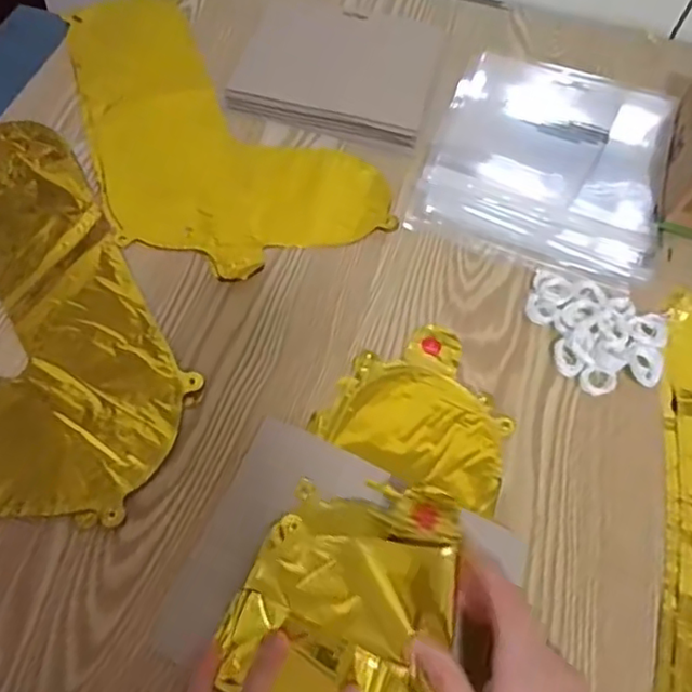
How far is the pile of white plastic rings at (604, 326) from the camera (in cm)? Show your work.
Edge pixels: (529, 320), (666, 320)
Actual span ≈ 10.8 cm
Span in pixels = 666 - 529 = 137 px
Focal length ≈ 660 px
Distance from the camera = focal length × actual span / span in pixels = 660 × 10.8 / 137 = 52.0 cm
